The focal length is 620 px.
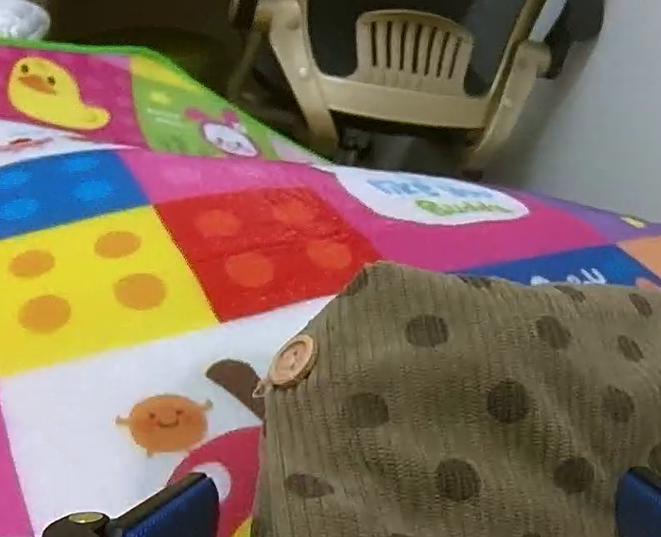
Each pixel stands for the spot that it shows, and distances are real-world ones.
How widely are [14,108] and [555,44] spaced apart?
2.731ft

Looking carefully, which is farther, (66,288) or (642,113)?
(642,113)

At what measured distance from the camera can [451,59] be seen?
0.92 metres

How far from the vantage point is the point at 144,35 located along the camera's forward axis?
1.37 meters

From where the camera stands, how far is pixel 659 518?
0.10 m

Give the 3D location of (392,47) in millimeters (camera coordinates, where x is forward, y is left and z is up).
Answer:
(898, -85, 336)

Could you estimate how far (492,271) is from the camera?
320mm

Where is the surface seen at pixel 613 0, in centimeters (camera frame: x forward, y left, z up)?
(87.8, -44.7, 45.5)

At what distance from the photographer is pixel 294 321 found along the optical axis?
254 millimetres

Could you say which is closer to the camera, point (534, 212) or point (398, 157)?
point (534, 212)

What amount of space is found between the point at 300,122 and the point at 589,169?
475mm

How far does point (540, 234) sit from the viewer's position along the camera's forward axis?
0.38 metres

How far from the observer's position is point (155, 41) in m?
1.35

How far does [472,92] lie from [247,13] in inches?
14.70

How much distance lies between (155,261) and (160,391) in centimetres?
8.1

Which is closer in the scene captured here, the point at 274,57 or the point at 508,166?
the point at 274,57

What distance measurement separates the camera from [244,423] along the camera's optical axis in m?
0.20

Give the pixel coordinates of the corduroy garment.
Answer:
(497, 445)

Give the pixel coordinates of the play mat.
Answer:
(65, 271)

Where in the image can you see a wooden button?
[293, 360]
